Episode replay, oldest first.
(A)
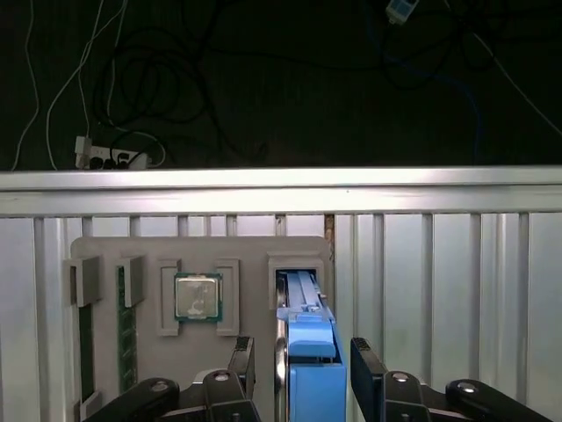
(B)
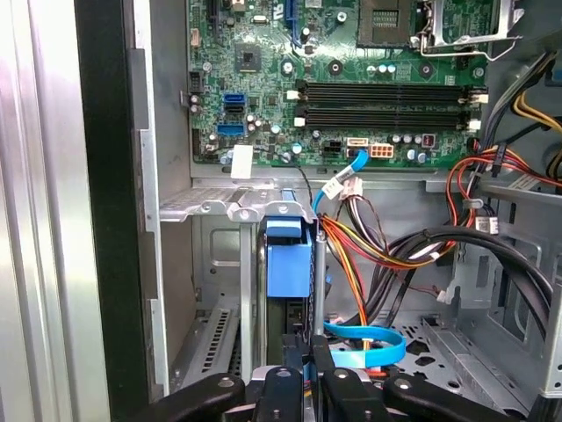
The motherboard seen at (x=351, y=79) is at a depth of 29 centimeters.
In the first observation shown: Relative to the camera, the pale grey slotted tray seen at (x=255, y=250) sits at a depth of 28 centimeters.
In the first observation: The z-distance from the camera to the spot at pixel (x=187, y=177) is 28 centimeters.
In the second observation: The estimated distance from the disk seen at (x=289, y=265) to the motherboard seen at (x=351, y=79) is 19 centimeters.
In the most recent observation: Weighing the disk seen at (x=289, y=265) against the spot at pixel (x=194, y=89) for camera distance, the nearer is the disk seen at (x=289, y=265).
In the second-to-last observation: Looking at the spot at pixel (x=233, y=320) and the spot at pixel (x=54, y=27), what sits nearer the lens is the spot at pixel (x=233, y=320).
